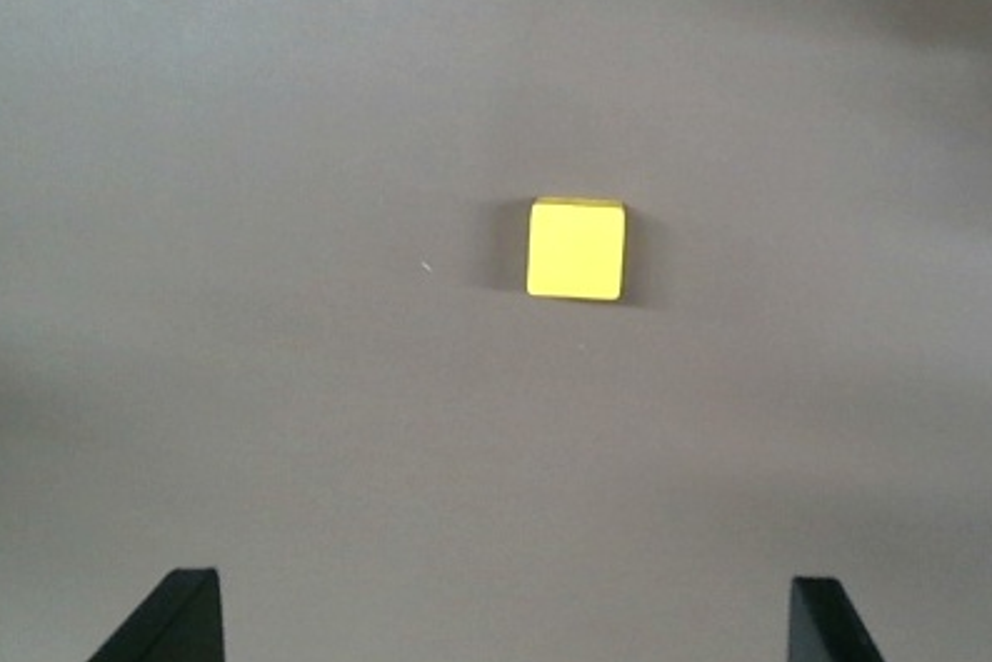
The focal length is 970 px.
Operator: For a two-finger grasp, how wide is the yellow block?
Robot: 4.9 cm
